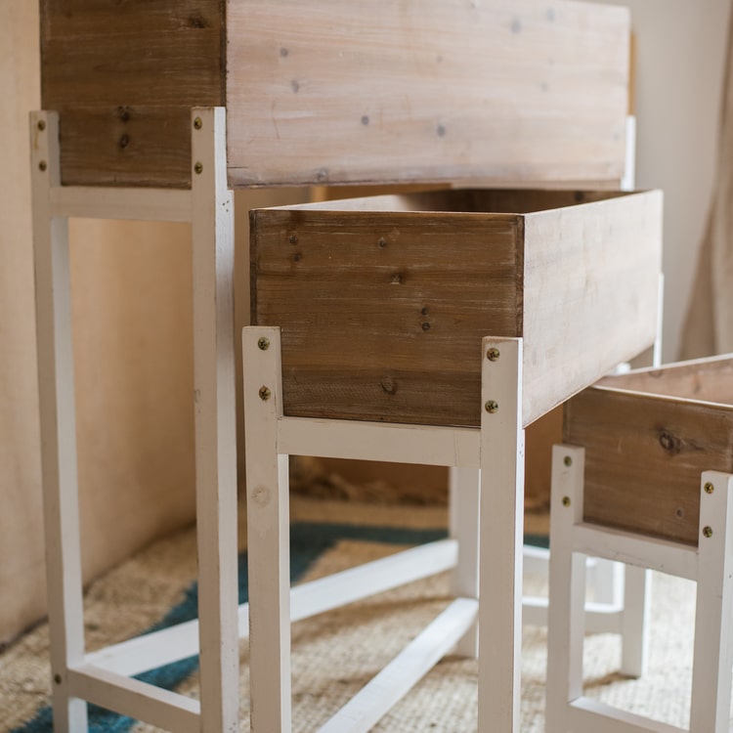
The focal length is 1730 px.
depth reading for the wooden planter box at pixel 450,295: 1.7 m
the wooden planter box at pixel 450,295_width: 0.2 m
